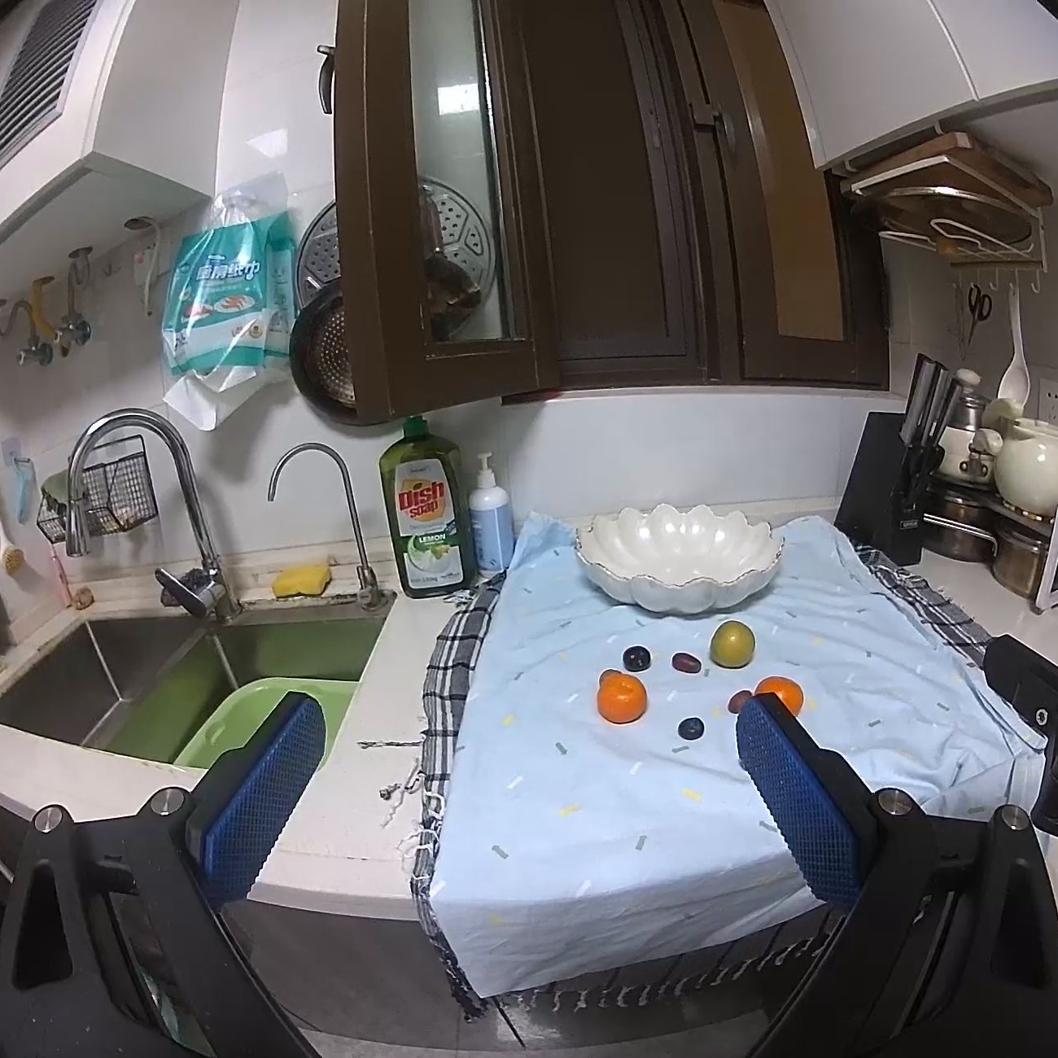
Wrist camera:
Prompt: Verify: width of the orange located at x=619, y=699 > 60 mm? Write 1 for yes and 0 for no.
Response: 0

Prompt: I'd like to know which is nearer the camera: the green fruit or the cloth located at x=588, y=842.
Response: cloth

Prompt: How far does the camera sit from the orange located at x=619, y=699? In mm, please. Just the number.
Response: 420

Prompt: Find the depth of the bowl located at x=665, y=560. In mm, please. Just the number.
Response: 728

